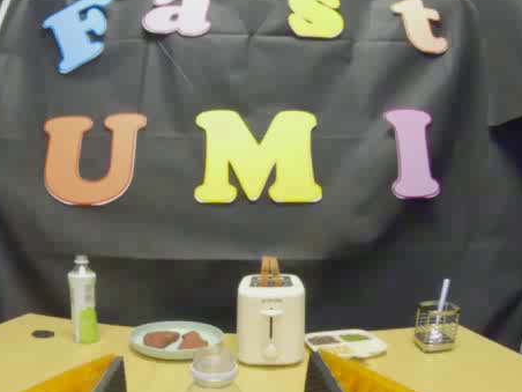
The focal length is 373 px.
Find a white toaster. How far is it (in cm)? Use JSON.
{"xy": [270, 318], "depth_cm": 61.9}
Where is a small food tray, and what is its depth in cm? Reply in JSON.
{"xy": [346, 344], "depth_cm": 67.7}
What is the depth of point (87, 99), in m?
1.027
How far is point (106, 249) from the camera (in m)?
0.950
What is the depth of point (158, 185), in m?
0.986
